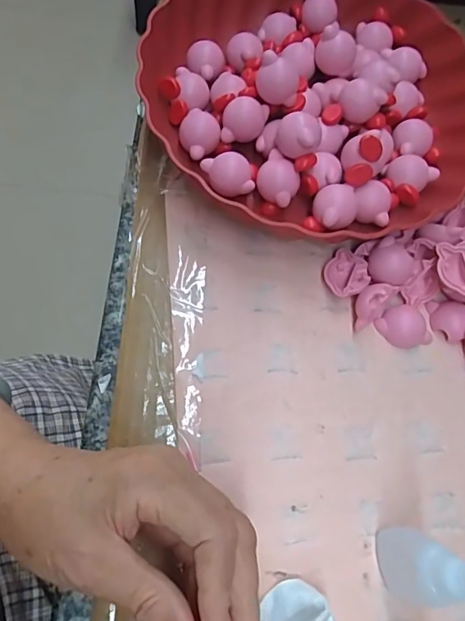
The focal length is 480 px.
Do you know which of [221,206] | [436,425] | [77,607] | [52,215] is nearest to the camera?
[77,607]

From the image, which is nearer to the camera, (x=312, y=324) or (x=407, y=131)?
(x=312, y=324)

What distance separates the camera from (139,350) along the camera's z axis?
29.4 cm

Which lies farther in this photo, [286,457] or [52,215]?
[52,215]

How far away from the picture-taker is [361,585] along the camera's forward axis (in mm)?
264

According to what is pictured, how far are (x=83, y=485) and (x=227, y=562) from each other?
69 mm

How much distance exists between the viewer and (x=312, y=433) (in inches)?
11.44

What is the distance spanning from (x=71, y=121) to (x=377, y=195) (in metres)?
1.57

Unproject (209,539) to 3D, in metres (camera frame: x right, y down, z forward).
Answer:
(-0.009, 0.092, 0.194)

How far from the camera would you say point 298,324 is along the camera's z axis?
31.4cm

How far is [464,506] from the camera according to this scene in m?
0.29

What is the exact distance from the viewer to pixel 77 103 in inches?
62.47

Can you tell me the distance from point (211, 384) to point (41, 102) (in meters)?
1.61

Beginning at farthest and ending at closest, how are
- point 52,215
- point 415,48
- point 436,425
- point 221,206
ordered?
point 52,215, point 415,48, point 221,206, point 436,425

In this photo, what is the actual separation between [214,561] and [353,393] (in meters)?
0.14

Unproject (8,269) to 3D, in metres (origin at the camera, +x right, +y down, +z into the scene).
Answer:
(-0.643, -0.119, 1.339)

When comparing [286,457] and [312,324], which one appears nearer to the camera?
[286,457]

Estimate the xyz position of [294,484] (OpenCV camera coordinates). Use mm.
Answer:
(35, 100, 278)

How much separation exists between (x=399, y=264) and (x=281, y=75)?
15.0 cm

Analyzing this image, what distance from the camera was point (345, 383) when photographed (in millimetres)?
304

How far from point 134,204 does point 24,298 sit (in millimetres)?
1198

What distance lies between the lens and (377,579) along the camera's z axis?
0.27 m

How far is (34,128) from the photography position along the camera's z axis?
1.60 m
